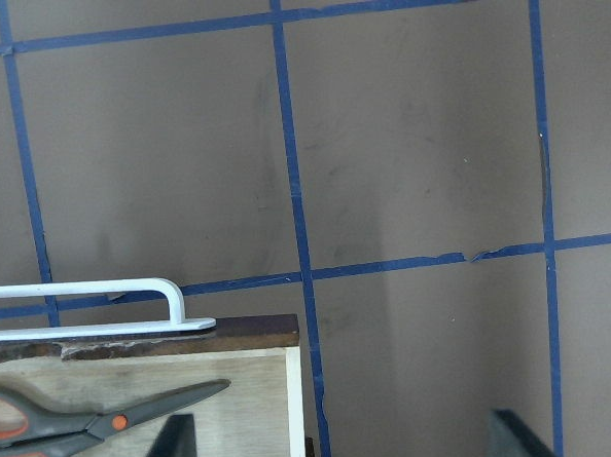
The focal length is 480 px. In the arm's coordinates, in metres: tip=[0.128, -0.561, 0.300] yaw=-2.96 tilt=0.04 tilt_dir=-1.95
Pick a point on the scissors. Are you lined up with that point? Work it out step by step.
Scissors: pixel (35, 439)
Where the gripper would land: (308, 287)
Offset right in the picture ≈ -0.194 m
Offset up in the picture ≈ -0.082 m
Picture right, in the arm's axes = (cos(yaw), sin(yaw)) = (cos(-2.96), sin(-2.96)) = (-0.984, -0.181)
Picture up, in the arm's axes = (-sin(yaw), cos(yaw)) = (0.181, -0.984)
Move = offset right * picture right + offset up * picture up = -0.194 * (-0.984, -0.181) + (-0.082) * (0.181, -0.984) = (0.176, 0.116) m
New position = tip + move = (0.128, -0.561) + (0.176, 0.116) = (0.304, -0.445) m
Distance to move = sqrt(0.176^2 + 0.116^2) = 0.211 m
Lined up (within 0.02 m)? 0.211 >= 0.02, so no
